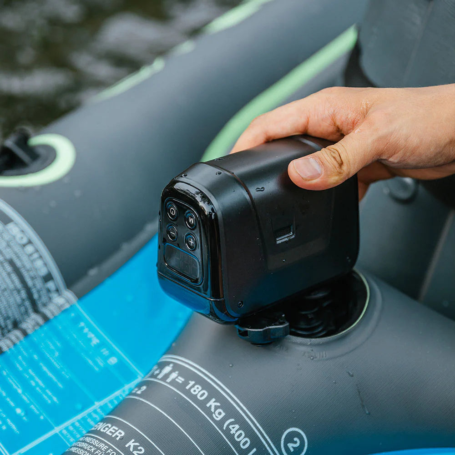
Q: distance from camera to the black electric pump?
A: 581 mm
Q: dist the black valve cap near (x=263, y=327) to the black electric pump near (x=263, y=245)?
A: 57 mm
